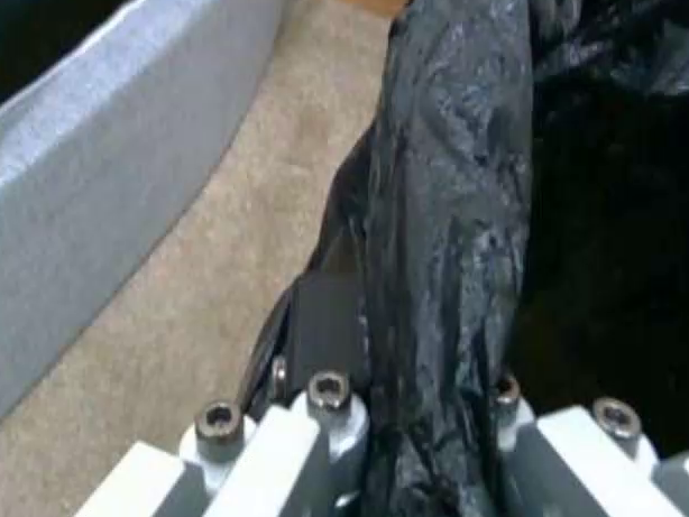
* **point (60, 257) distance to camera (meters):** 0.447
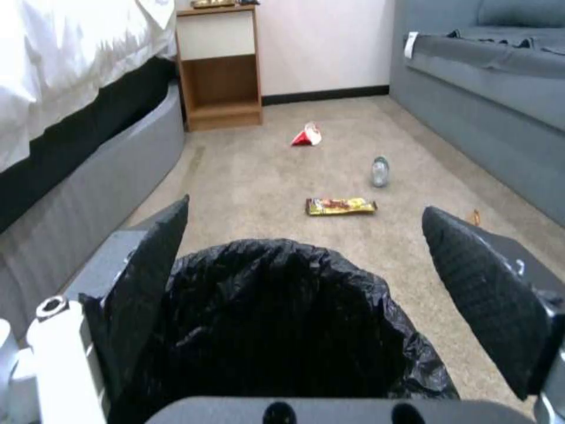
* **point (387, 69) distance to camera (meters):** 1.805
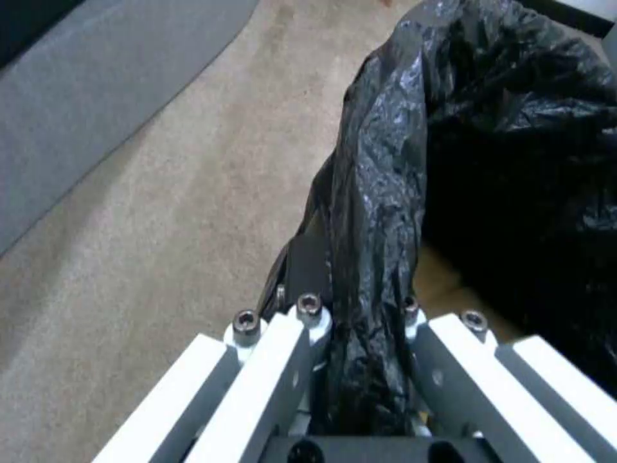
* **point (291, 368) distance to camera (meters):** 0.079
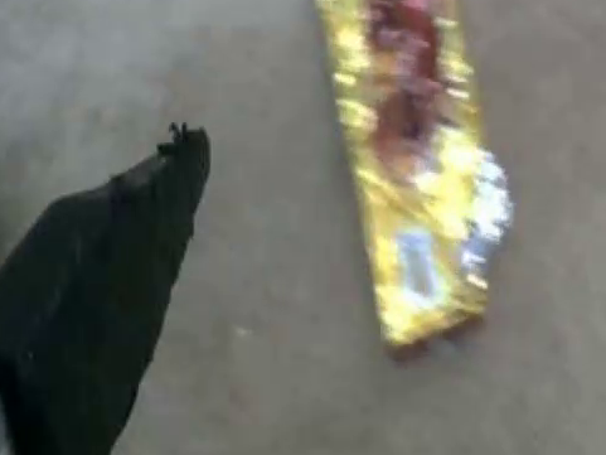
* **point (52, 93) distance to camera (meters):** 0.345
